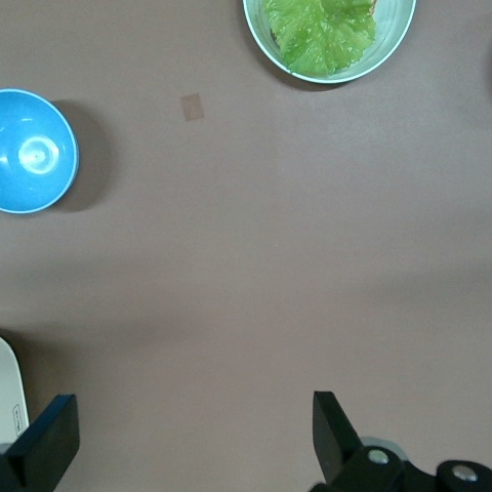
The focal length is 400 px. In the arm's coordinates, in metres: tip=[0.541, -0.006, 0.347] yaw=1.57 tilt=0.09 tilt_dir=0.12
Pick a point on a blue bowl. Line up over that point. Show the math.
Blue bowl: pixel (15, 148)
Spot straight below the gripper: (211, 249)
Offset right in the image ~ -0.231 m
Offset up in the image ~ 0.132 m
Image right, in the arm's axes = (cos(yaw), sin(yaw)) = (cos(1.57), sin(1.57)) = (0.001, 1.000)
Image up, in the arm's axes = (-sin(yaw), cos(yaw)) = (-1.000, 0.001)
Move = offset right * image right + offset up * image up = -0.231 * (0.001, 1.000) + 0.132 * (-1.000, 0.001) = (-0.132, -0.231) m
Goal = tip + move = (0.541, -0.006) + (-0.132, -0.231) = (0.409, -0.237) m
Length of the move = sqrt((-0.132)**2 + (-0.231)**2) = 0.266 m
Lined up before the move (within 0.02 m)? 0.266 >= 0.02, so no
